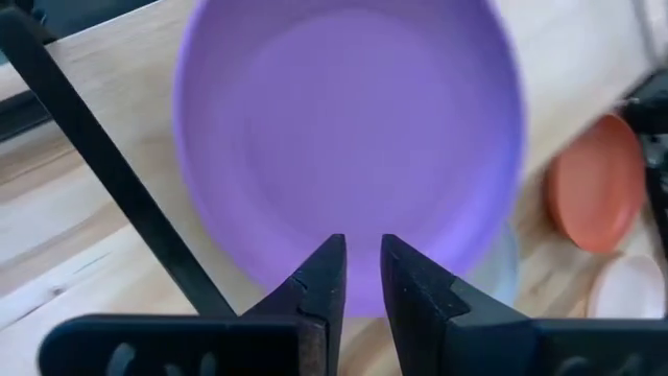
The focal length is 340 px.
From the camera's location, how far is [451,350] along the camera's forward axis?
57 mm

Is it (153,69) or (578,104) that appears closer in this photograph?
(153,69)

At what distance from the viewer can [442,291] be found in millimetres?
68

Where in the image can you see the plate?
(350, 146)

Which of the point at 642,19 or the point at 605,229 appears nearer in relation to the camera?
the point at 642,19

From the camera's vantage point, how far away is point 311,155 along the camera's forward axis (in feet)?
0.598

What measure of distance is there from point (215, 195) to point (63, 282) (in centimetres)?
20.2

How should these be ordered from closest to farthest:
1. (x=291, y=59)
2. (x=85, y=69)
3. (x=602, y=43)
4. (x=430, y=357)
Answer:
(x=430, y=357)
(x=85, y=69)
(x=291, y=59)
(x=602, y=43)

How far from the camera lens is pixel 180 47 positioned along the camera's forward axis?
0.155 m

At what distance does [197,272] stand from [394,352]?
1.044ft

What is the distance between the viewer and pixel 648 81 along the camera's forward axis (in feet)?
1.701

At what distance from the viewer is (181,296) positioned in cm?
29.6

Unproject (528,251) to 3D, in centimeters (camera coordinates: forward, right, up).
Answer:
(46.9, 26.9, -8.4)

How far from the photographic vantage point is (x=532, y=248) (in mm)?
472

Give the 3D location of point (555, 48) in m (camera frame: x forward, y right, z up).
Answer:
(0.255, 0.167, 0.109)

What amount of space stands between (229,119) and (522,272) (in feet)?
1.503

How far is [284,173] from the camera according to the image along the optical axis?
6.98 inches

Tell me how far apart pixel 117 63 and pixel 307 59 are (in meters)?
0.087
